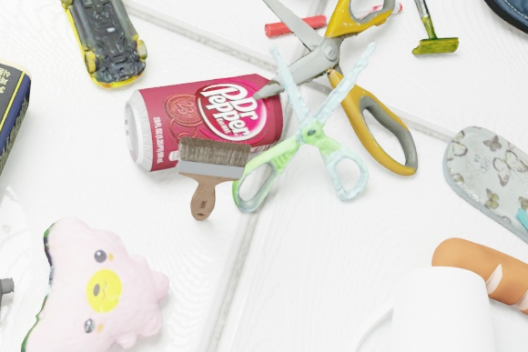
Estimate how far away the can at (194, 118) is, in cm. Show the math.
Opposite edges: (126, 133), (282, 112)
Physical span across the view ≈ 12.3 cm
Span in the image = √((282 - 126)² + (133 - 112)²) = 157 px
Focal length ≈ 840 px
Distance = focal length × physical span / span in the image = 840 × 12.3 / 157 = 65.8 cm
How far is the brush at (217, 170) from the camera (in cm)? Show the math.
Opposite edges: (201, 138), (201, 220)
Physical span across the view ≈ 5.8 cm
Span in the image = 220 - 138 = 82 px
Distance = focal length × physical span / span in the image = 840 × 5.8 / 82 = 59.4 cm
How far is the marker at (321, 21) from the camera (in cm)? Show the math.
Opposite edges: (264, 32), (402, 4)
Physical span across the view ≈ 12.9 cm
Span in the image = √((402 - 264)² + (32 - 4)²) = 141 px
Distance = focal length × physical span / span in the image = 840 × 12.9 / 141 = 76.9 cm
